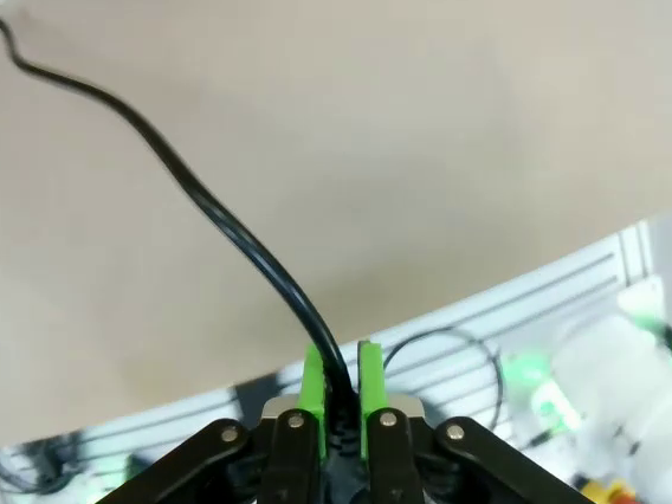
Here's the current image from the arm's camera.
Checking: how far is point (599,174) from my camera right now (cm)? 27.5 centimeters
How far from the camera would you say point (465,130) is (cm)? 27.2 centimeters
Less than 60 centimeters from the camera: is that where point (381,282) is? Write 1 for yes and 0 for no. 1
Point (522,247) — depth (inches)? 11.3 inches
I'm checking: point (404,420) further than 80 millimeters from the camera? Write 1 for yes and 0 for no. 1
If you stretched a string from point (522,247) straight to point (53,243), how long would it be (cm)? 35.5 centimeters
